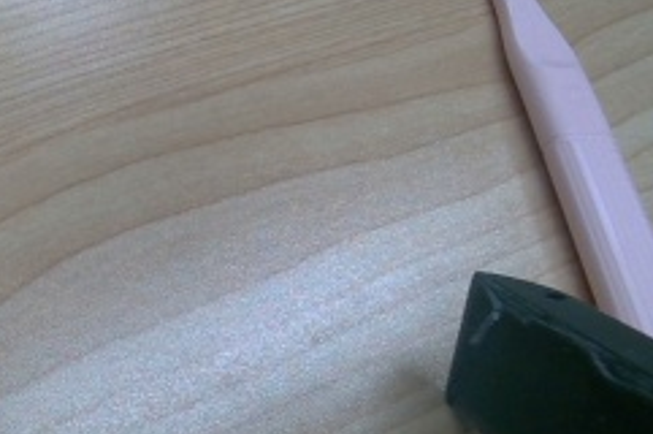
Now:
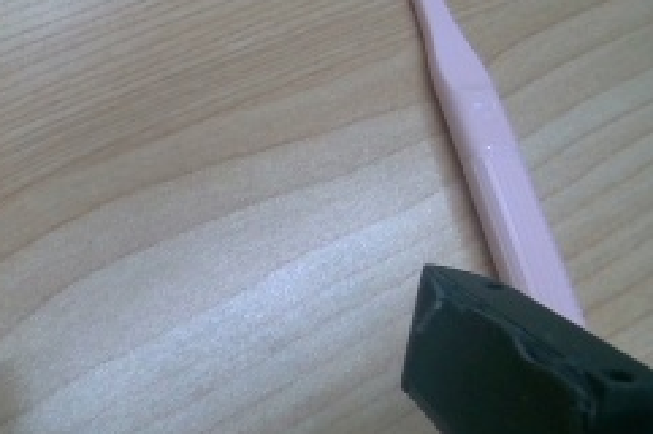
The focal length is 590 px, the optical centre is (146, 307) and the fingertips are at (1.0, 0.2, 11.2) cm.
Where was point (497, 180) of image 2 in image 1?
[588, 167]
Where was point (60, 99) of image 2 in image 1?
[87, 52]
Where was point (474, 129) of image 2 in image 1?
[558, 111]
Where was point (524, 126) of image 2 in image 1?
[615, 112]
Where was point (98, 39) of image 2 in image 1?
out of view
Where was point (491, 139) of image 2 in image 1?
[580, 123]
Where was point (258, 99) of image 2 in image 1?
[309, 66]
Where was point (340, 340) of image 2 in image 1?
[395, 335]
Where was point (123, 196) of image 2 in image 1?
[150, 158]
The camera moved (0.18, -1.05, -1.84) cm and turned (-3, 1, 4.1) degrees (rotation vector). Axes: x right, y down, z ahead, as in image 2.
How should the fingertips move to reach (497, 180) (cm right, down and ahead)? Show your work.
Same point in image 1: (588, 167)
Lens distortion: small
With the camera's turn undone = (588, 167) rotated by (3, -1, -4.1) degrees = (566, 105)
Shift in y = 105 - 180 = -75 px
Pixels from centre = 105 - 307 = -202 px
Depth = (focal length × move down - pixels from centre × move ahead) / shift = (590 × (-1.05) - (-202) × (-1.84)) / (-75) = (-619.5 - 371.68) / (-75) = -991.18 / (-75) = 13.2 cm
Right of the camera = (x - centre x) × depth / focal length = (497 - 146) × 13.2 / 590 = 7.9 cm
Down from the camera = (y - centre y) × depth / focal length = (180 - 307) × 13.2 / 590 = -2.8 cm
Offset = (right, down, depth) - fingertips = (7.9, -2.8, 13.2) - (1.0, 0.2, 11.2) = (6.9, -3.0, 2.0) cm
If I closed now, would that point be between the fingertips? no
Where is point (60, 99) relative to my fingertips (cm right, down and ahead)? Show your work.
Same point in image 1: (87, 52)
Lens distortion: small
With the camera's turn undone = (87, 52) rotated by (3, -1, -4.1) degrees = (55, 19)
Shift in y = 19 - 99 = -80 px
Pixels from centre = 19 - 307 = -288 px
Depth = (focal length × move down - pixels from centre × move ahead) / shift = (590 × (-1.05) - (-288) × (-1.84)) / (-80) = (-619.5 - 529.92) / (-80) = -1149.42 / (-80) = 14.4 cm
Right of the camera = (x - centre x) × depth / focal length = (60 - 146) × 14.4 / 590 = -2.1 cm
Down from the camera = (y - centre y) × depth / focal length = (99 - 307) × 14.4 / 590 = -5.1 cm
Offset = (right, down, depth) - fingertips = (-2.1, -5.1, 14.4) - (1.0, 0.2, 11.2) = (-3.1, -5.3, 3.2) cm
If I closed now, would that point be between the fingertips? no
